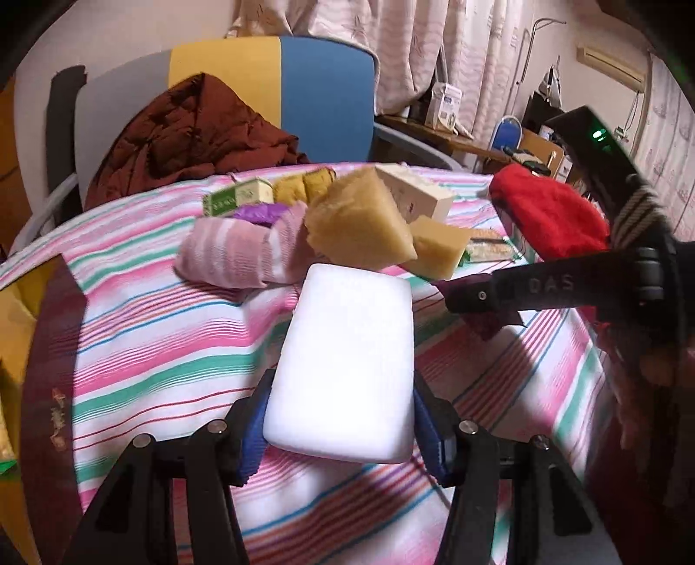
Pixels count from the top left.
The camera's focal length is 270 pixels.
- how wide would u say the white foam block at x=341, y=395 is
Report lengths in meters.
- 0.055 meters
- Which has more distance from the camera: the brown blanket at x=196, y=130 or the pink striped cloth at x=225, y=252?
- the brown blanket
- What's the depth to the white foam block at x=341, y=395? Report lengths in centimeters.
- 9.7 centimeters
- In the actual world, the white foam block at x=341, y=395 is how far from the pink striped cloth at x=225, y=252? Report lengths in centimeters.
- 12.2 centimeters
